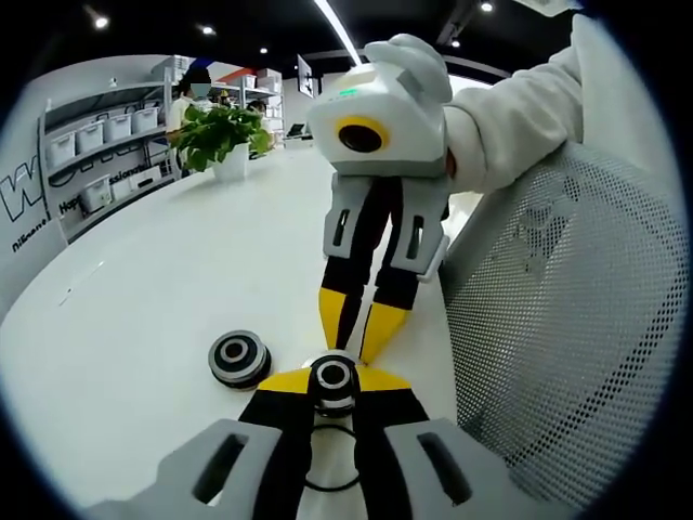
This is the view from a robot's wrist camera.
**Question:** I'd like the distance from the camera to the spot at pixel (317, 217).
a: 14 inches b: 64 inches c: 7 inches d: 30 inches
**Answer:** a

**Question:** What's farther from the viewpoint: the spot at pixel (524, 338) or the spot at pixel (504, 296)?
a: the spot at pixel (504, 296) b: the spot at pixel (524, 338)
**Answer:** a

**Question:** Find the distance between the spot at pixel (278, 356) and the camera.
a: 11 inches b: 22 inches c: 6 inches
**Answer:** c

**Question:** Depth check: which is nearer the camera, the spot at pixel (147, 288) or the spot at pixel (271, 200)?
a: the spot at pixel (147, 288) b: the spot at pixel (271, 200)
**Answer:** a

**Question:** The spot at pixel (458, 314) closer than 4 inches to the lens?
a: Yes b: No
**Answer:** b

